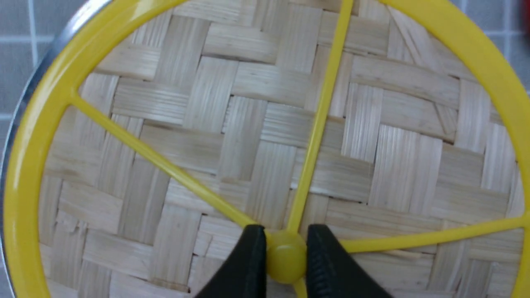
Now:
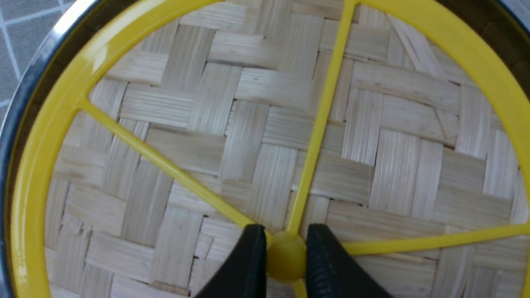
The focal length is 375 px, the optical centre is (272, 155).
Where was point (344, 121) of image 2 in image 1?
[344, 117]
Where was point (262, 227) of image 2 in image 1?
on the gripper
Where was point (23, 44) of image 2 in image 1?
out of view
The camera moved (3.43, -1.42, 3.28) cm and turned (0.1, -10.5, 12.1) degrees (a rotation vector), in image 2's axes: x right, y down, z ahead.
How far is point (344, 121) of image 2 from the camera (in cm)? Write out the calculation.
Match in image 1: (344, 117)
Lens distortion: small
With the camera's turn undone = (344, 117) rotated by (-0.1, 10.5, -12.1) degrees = (408, 93)
Parallax in x = 408 − 344 = 64 px
Pixels from centre = 408 − 272 = 136 px
Depth = (focal length × move right − pixels from centre × move ahead) ÷ parallax = (375 × 3.43 − 136 × 3.28) ÷ 64 = (1286.25 − 446.08) ÷ 64 = 840.17 ÷ 64 = 13.1 cm
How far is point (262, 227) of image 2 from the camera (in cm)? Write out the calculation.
Match in image 1: it moves with the camera, so can't triangulate
Depth by eye ≈ 11.2 cm
